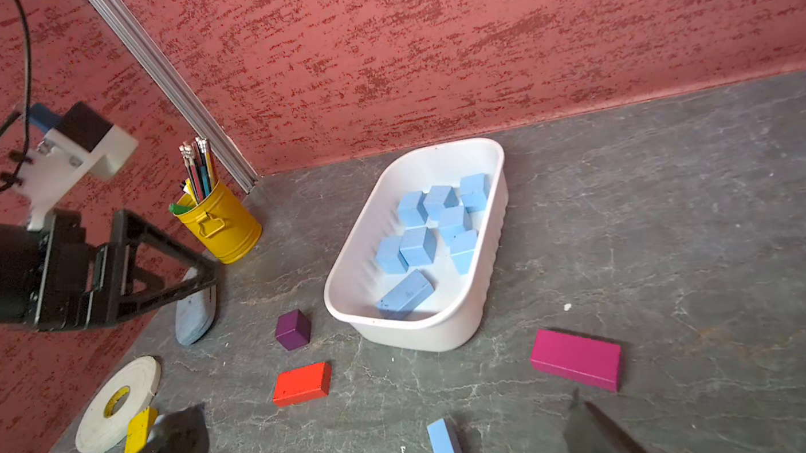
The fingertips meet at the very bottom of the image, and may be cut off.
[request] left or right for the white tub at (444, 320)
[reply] right
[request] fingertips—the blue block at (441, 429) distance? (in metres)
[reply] 0.225 metres
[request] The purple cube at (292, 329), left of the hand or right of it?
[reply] left
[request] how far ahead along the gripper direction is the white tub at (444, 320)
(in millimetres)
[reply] 187 millimetres
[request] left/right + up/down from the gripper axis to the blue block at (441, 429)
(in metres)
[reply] 0.043 metres right, then 0.179 metres down
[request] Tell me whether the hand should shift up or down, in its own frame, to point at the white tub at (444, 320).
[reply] down
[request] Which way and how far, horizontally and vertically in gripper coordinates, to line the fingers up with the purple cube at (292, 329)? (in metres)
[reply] 0.106 metres left, then 0.223 metres down
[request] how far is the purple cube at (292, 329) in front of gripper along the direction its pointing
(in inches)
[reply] 10.9 inches
